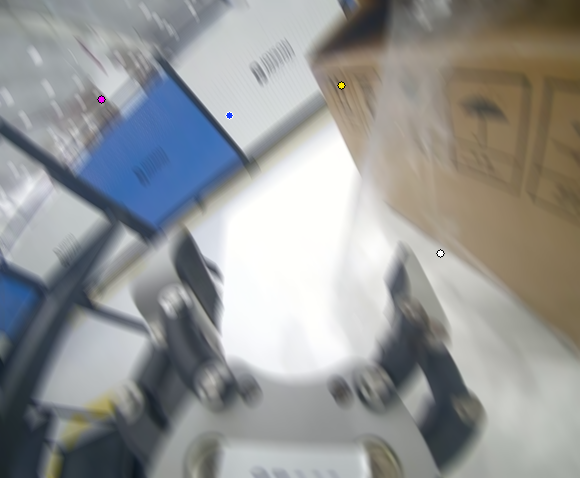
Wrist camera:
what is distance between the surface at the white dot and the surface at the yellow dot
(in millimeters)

162 millimetres

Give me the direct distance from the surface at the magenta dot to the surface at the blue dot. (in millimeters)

2162 millimetres

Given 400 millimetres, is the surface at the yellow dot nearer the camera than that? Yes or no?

yes

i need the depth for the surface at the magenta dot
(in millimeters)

2641 millimetres

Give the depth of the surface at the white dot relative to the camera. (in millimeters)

191 millimetres

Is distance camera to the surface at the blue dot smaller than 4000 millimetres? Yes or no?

yes

